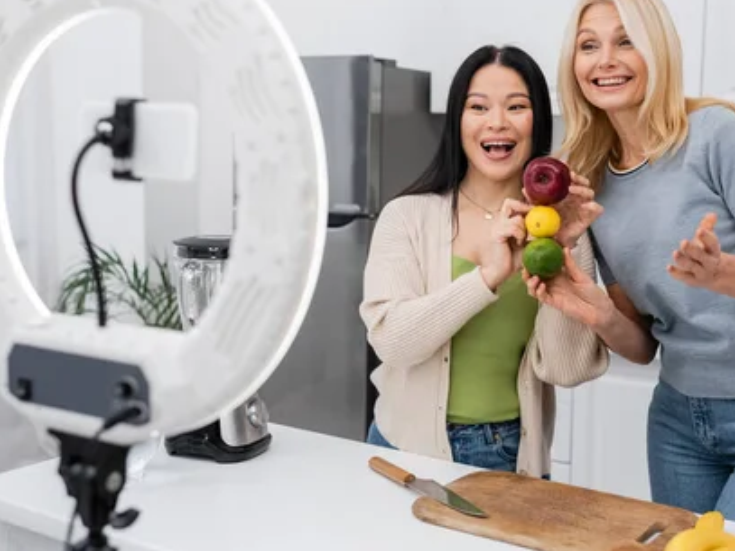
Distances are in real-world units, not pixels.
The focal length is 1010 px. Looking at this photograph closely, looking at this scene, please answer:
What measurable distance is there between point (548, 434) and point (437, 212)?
0.45m

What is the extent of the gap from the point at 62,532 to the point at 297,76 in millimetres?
972

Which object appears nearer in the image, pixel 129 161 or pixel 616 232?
pixel 129 161

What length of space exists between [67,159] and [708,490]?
3.06m

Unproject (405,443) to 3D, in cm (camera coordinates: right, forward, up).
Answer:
(7, 180, -30)

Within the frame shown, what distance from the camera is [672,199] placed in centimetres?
162

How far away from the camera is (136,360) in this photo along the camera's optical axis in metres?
0.71

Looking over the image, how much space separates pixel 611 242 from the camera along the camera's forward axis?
5.59ft

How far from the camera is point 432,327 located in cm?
168

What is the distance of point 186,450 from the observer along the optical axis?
1.65 meters

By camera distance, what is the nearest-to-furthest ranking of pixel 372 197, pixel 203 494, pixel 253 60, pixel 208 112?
pixel 253 60 < pixel 203 494 < pixel 372 197 < pixel 208 112

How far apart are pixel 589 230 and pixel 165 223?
9.34 feet

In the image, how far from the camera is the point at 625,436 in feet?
9.47

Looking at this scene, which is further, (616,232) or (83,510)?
(616,232)

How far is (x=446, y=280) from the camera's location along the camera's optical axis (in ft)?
5.96

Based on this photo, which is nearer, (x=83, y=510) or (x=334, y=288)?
(x=83, y=510)

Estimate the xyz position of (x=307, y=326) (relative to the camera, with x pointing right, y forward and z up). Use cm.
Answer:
(-20, 344, -17)

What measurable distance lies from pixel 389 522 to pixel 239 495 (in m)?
0.24

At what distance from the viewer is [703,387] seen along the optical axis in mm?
1657

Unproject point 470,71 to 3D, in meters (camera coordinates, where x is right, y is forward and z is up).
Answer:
(0.19, 1.81, 0.37)

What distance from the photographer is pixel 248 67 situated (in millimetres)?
655

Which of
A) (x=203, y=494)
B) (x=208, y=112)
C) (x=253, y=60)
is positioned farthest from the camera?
(x=208, y=112)

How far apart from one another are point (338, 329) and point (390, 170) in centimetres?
56
